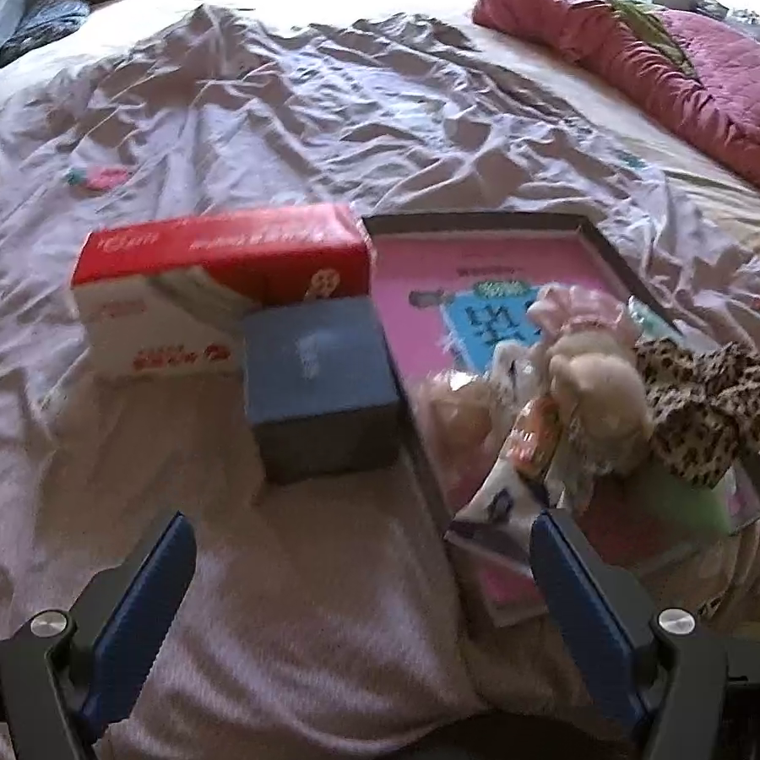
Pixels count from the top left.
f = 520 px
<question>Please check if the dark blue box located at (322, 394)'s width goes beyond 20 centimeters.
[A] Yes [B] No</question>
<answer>B</answer>
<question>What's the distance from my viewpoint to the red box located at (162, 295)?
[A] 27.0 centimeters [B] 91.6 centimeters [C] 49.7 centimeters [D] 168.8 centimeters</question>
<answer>A</answer>
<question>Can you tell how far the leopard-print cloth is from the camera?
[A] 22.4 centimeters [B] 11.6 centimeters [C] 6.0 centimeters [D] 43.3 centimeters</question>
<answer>A</answer>
